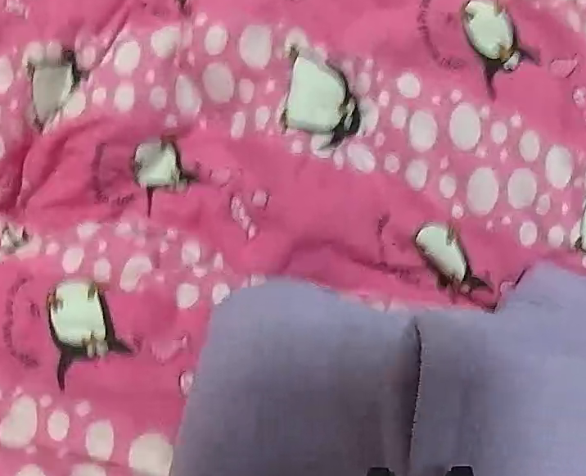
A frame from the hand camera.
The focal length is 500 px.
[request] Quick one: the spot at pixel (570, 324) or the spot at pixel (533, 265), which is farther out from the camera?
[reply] the spot at pixel (533, 265)
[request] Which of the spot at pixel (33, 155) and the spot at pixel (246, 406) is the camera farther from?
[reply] the spot at pixel (33, 155)
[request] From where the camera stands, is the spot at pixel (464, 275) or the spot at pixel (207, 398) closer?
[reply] the spot at pixel (207, 398)
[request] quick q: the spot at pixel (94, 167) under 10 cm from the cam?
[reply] no
